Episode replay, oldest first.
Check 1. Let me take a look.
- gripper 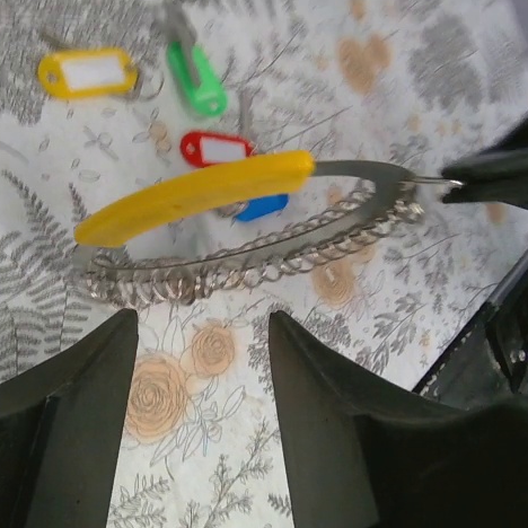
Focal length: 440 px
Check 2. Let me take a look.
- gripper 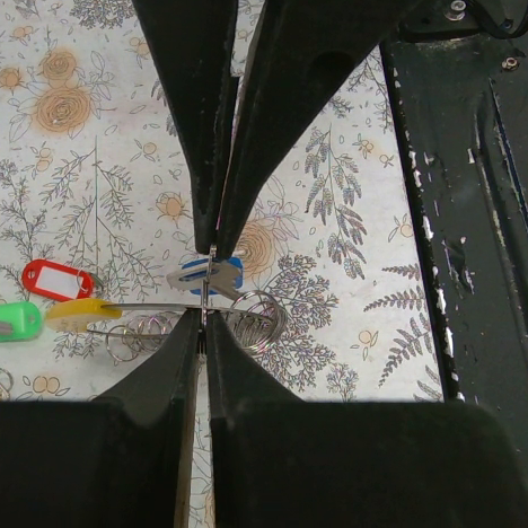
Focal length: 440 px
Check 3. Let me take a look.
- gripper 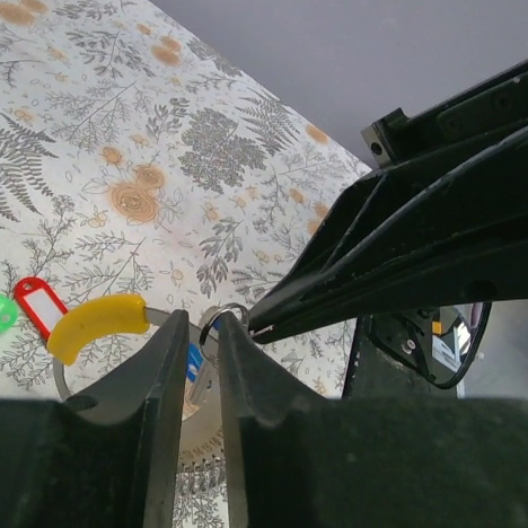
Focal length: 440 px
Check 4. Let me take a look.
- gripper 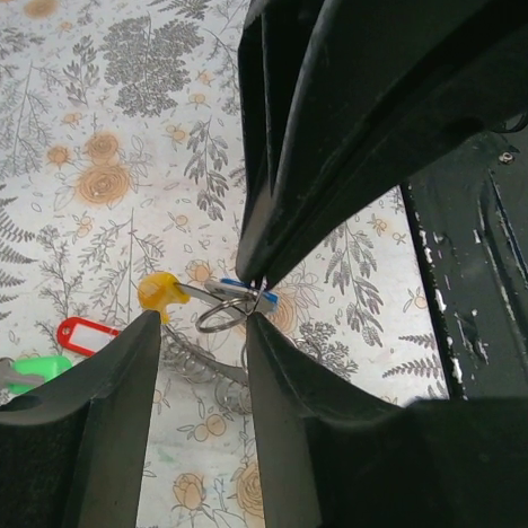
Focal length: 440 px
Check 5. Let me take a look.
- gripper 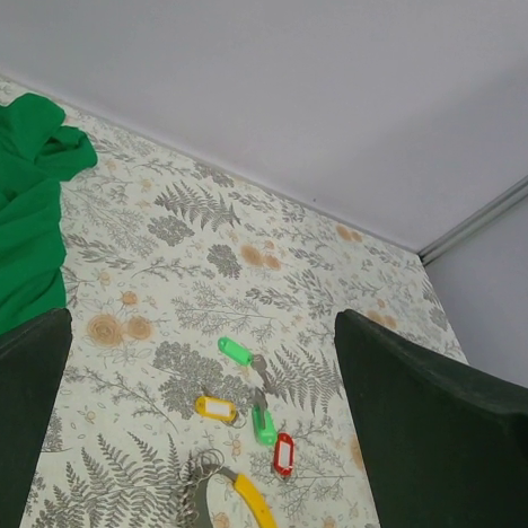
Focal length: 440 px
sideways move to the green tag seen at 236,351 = right 35 mm
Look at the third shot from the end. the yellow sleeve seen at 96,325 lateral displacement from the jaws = left 42 mm
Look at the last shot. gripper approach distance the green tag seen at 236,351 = 183 mm
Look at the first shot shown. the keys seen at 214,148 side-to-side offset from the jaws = right 6 mm
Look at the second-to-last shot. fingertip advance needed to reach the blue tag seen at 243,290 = 11 mm
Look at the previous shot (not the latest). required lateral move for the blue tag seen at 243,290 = right
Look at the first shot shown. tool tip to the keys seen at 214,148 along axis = 127 mm
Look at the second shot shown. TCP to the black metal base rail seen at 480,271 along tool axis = 80 mm
